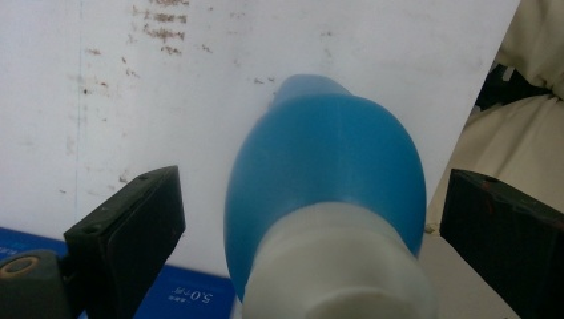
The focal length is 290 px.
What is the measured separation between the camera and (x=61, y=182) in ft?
0.816

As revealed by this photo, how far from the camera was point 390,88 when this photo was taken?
0.704 ft

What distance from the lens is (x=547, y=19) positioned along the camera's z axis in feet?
0.952

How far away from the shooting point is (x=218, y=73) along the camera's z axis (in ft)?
0.714

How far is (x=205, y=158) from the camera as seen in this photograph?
237 millimetres

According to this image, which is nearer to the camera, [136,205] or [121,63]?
[136,205]

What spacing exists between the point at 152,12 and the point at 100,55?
0.172ft

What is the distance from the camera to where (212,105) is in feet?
0.737

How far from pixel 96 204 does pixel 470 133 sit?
17.09 inches

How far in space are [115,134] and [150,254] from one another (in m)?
0.192

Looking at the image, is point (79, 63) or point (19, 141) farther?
point (19, 141)

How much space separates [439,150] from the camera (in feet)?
0.742

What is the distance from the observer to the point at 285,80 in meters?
0.211

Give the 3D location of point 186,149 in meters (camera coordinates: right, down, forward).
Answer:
(-0.078, -0.009, 0.235)

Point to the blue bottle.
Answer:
(325, 160)

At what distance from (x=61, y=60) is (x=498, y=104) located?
20.85 inches

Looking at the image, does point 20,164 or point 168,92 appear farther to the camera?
point 20,164

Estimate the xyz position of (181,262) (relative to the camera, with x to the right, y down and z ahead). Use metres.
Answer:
(-0.093, 0.095, 0.265)
